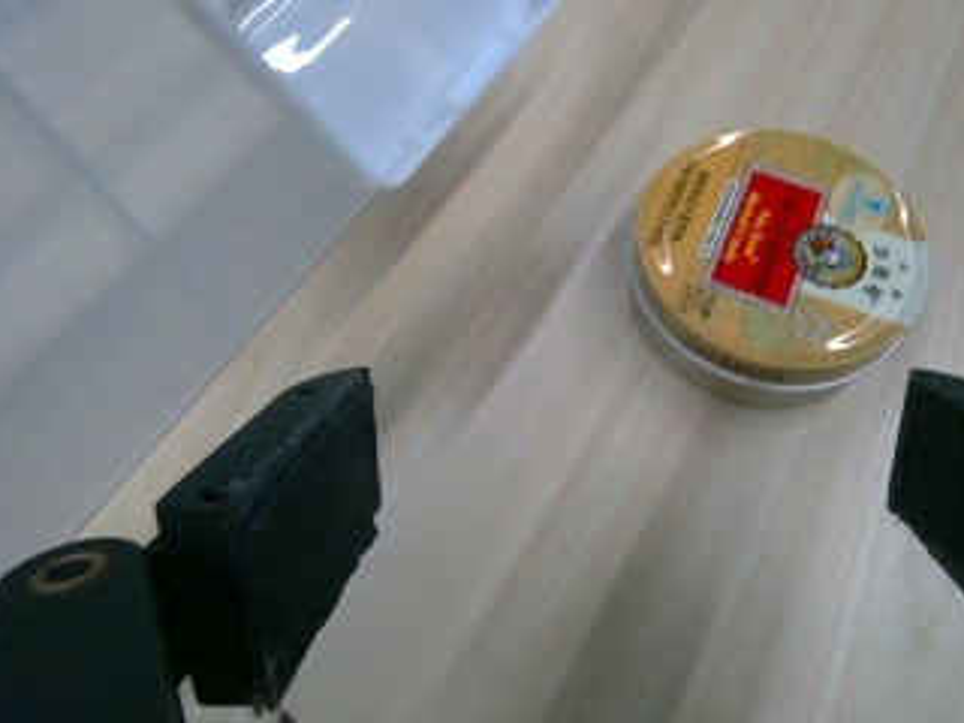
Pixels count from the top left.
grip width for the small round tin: 0.068 m
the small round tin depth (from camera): 0.151 m
